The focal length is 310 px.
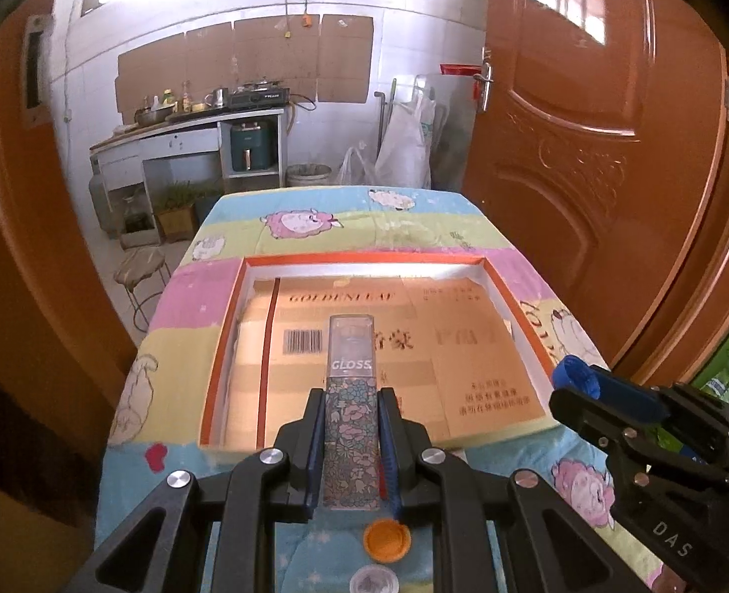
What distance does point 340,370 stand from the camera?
0.115 metres

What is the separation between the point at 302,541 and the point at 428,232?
44.7 centimetres

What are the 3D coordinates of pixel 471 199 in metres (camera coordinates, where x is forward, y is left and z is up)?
(1.037, -0.393, 0.358)

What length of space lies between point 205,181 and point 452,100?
1611 mm

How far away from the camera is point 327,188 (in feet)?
1.997

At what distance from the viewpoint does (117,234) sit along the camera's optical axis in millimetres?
1517

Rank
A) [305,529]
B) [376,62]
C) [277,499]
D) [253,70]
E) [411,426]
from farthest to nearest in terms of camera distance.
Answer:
[376,62] > [253,70] > [305,529] > [411,426] > [277,499]

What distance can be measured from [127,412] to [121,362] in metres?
0.054

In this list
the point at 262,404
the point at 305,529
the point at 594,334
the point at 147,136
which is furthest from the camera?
the point at 147,136

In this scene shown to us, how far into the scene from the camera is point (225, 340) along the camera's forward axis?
0.247 metres

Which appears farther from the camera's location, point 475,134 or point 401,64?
point 401,64

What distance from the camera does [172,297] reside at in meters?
0.316

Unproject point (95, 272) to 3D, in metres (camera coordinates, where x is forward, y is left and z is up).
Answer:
(0.196, 0.240, 0.027)

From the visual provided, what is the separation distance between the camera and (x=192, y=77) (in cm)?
138.2

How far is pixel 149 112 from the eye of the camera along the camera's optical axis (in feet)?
3.828

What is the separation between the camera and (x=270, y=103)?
1.254m

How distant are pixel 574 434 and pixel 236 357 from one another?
0.325m

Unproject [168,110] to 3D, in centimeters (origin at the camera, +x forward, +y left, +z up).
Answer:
(121.0, 106.7, 106.3)

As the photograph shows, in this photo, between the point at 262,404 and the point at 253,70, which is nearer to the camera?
the point at 262,404

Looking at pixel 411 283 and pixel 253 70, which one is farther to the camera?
pixel 253 70

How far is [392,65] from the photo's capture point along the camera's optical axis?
5.283 ft

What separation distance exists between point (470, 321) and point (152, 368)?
328mm

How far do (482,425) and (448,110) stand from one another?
1762 mm
